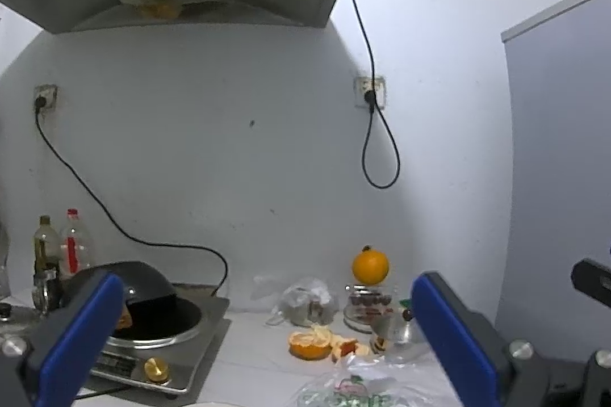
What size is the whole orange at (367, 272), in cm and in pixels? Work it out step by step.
True span ~ 9.5 cm
Edge pixels: (361, 285), (379, 250)
Span in pixels = sqrt((379 - 361)**2 + (285 - 250)**2) = 39 px
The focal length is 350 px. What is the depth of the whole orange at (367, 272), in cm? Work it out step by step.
Distance = focal length * true span / span in pixels = 350 * 9.5 / 39 = 85.3 cm
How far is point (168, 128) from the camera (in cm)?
94.8
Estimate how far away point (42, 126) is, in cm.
94.5
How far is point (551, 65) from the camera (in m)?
0.562
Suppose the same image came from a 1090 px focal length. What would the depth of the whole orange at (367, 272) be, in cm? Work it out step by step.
Distance = focal length * true span / span in pixels = 1090 * 9.5 / 39 = 265.5 cm
